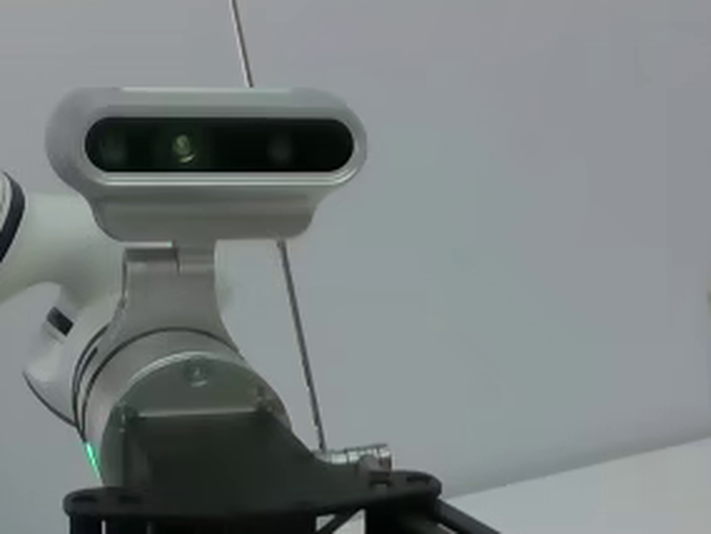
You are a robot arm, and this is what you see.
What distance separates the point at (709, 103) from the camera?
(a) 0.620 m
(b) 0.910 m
(b)
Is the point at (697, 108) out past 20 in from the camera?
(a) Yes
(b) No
(a)
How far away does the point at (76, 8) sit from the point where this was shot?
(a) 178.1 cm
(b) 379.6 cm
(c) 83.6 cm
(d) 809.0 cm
(c)
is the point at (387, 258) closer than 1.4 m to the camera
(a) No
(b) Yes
(b)
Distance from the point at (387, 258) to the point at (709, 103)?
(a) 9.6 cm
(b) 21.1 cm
(b)
